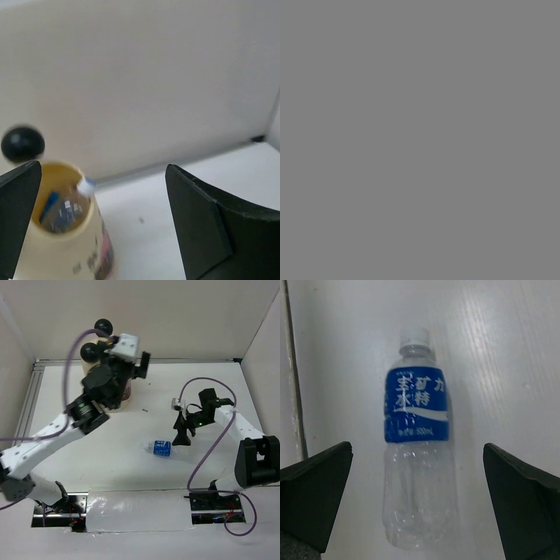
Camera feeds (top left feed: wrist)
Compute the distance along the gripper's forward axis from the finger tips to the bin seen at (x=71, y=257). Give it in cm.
0.5
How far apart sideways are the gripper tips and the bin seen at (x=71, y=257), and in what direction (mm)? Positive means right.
-58
